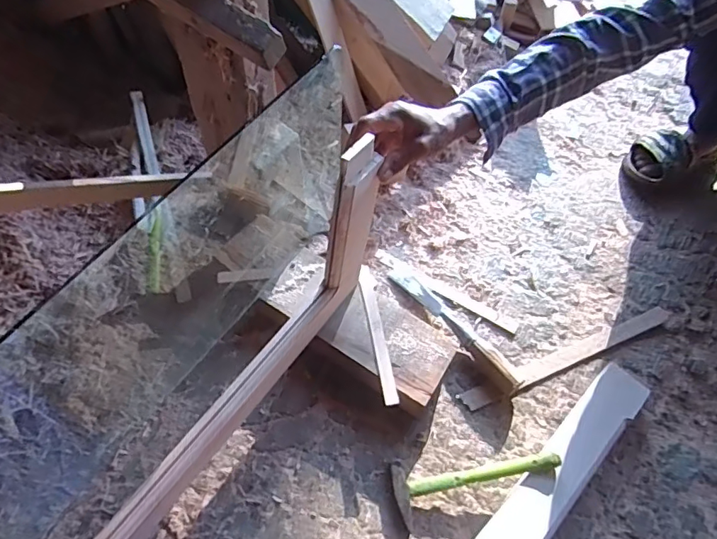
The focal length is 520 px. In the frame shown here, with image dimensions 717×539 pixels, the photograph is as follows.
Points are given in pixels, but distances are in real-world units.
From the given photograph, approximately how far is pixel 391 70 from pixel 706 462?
84.1 centimetres

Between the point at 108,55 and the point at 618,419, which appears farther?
the point at 108,55

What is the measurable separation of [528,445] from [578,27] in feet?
1.958

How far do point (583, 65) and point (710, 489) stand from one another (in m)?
0.639

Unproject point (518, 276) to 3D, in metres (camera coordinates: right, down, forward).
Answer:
(0.290, 0.012, 0.932)

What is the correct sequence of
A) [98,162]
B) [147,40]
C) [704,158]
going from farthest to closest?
[704,158]
[147,40]
[98,162]

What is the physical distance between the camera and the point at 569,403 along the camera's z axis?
2.665 ft

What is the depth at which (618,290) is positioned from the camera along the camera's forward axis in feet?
3.082

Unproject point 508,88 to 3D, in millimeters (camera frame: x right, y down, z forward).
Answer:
(192, -232, 662)

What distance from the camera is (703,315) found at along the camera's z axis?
3.032 ft

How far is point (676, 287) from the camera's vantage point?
3.126 feet

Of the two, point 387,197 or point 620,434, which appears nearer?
point 620,434

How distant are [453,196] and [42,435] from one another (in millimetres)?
783

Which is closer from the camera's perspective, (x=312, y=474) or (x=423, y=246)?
(x=312, y=474)

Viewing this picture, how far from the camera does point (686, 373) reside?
865 millimetres

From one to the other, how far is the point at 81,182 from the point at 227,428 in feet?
1.136

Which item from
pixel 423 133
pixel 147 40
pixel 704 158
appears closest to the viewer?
pixel 423 133

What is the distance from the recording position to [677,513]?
29.12 inches

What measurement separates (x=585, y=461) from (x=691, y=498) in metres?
0.176

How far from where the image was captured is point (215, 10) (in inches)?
18.29

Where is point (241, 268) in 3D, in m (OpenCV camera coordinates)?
(-0.189, -0.002, 0.835)

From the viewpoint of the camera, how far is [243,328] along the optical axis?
2.680 ft

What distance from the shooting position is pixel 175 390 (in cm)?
75.7
